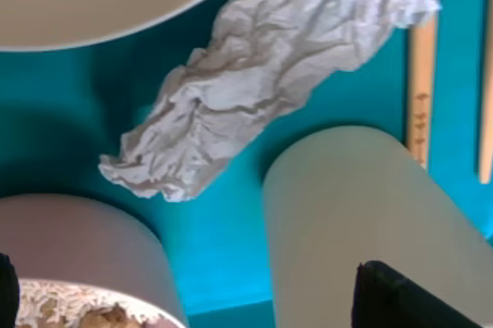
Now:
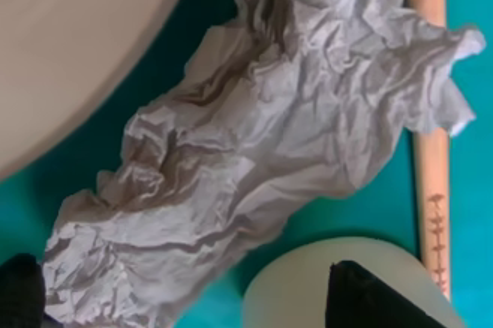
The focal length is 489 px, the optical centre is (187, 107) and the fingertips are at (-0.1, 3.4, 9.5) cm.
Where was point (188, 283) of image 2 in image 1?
[244, 140]
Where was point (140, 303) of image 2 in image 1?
[206, 158]
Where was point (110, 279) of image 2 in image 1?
[186, 141]
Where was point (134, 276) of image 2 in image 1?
[208, 134]
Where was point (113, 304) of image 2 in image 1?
[178, 164]
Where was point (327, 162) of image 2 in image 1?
[345, 43]
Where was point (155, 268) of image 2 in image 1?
[226, 127]
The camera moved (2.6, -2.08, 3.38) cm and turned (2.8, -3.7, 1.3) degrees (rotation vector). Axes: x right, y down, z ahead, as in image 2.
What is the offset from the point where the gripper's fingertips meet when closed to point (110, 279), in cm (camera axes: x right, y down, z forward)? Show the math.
In image 1: (186, 141)
Lens distortion: small
Corrected for the turn = (186, 141) rotated by (-2.8, 3.7, -1.3) degrees = (219, 165)
Parallax in y = 165 - 279 = -114 px
Pixels from centre = 165 - 107 = 58 px
Depth = (focal length · move down - pixels from centre · move ahead) / parallax = (489 · (-2.08) - 58 · 3.38) / (-114) = (-1017.12 - 196.04) / (-114) = -1213.16 / (-114) = 10.6 cm
Right of the camera = (x - centre x) · depth / focal length = (110 - 187) · 10.6 / 489 = -1.7 cm
Down from the camera = (y - centre y) · depth / focal length = (279 - 107) · 10.6 / 489 = 3.7 cm
Offset = (right, down, depth) - fingertips = (-1.7, 3.7, 10.6) - (-0.1, 3.4, 9.5) = (-1.6, 0.3, 1.1) cm
Is that point where the fingertips would close? maybe
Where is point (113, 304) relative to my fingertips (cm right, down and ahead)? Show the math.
In image 1: (178, 164)
Lens distortion: small
Corrected for the turn = (178, 164) rotated by (-2.8, 3.7, -1.3) degrees = (211, 188)
Parallax in y = 188 - 304 = -116 px
Pixels from centre = 188 - 107 = 81 px
Depth = (focal length · move down - pixels from centre · move ahead) / parallax = (489 · (-2.08) - 81 · 3.38) / (-116) = (-1017.12 - 273.78) / (-116) = -1290.9 / (-116) = 11.1 cm
Right of the camera = (x - centre x) · depth / focal length = (113 - 187) · 11.1 / 489 = -1.7 cm
Down from the camera = (y - centre y) · depth / focal length = (304 - 107) · 11.1 / 489 = 4.5 cm
Offset = (right, down, depth) - fingertips = (-1.7, 4.5, 11.1) - (-0.1, 3.4, 9.5) = (-1.6, 1.1, 1.6) cm
Is that point where the fingertips would close? maybe
